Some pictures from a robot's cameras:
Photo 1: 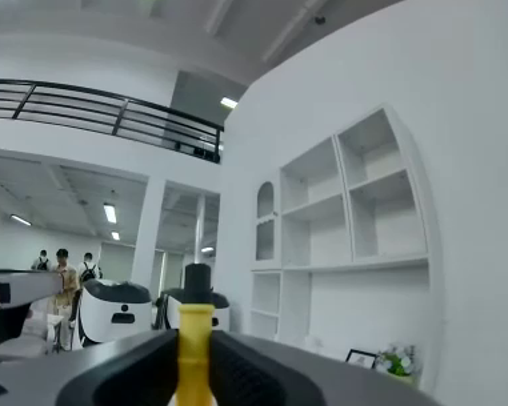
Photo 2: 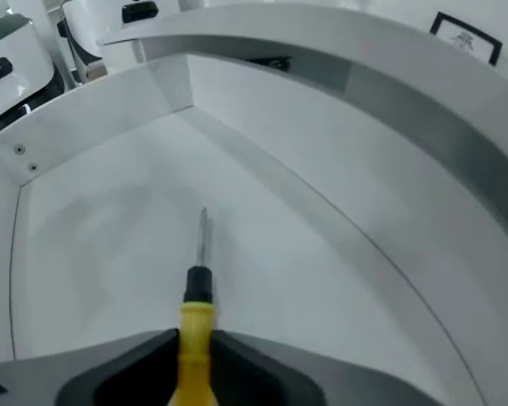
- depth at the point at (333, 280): 0.13 meters
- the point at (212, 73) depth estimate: 0.22 meters
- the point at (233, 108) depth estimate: 0.22 meters
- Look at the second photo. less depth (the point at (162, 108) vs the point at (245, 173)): the point at (245, 173)
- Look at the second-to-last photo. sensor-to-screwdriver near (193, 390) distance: 0.08 meters
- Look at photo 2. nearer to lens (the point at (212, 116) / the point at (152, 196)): the point at (152, 196)
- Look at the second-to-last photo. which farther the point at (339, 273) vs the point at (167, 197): the point at (167, 197)
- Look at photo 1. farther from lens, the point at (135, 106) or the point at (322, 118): the point at (135, 106)
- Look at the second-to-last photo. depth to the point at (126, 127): 2.38 meters
